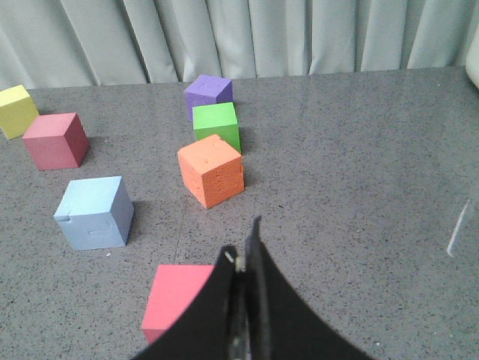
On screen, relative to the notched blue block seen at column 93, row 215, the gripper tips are lower.
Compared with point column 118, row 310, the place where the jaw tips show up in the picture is higher.
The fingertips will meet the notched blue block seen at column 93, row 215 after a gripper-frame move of 16.0 centimetres to the left, 11.5 centimetres down and 26.1 centimetres forward.
